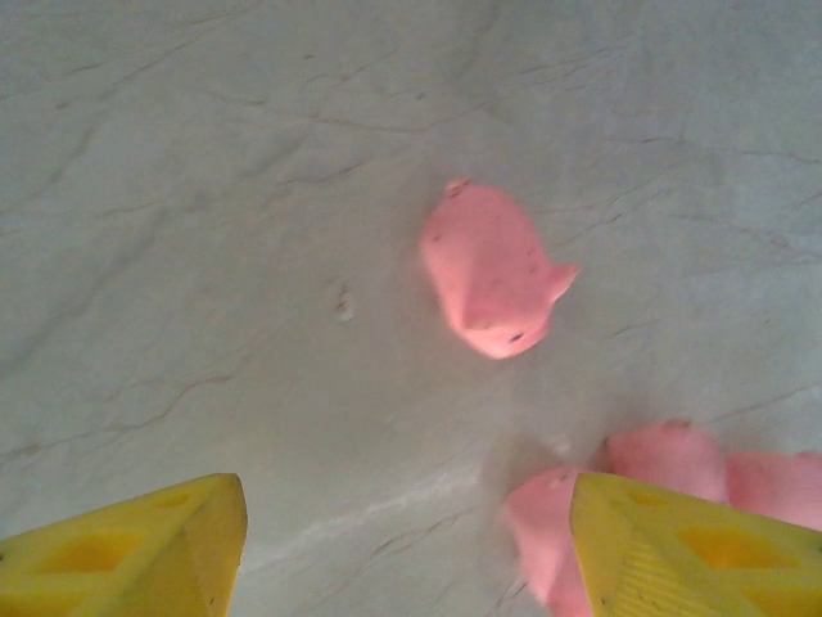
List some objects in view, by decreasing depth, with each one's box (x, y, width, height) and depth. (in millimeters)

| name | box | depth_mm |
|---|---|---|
| pink pig toy | [727, 451, 95, 80] | 148 |
| pink pig toy | [606, 419, 121, 84] | 138 |
| pink pig toy | [505, 467, 86, 150] | 137 |
| pink pig toy | [421, 179, 158, 180] | 125 |

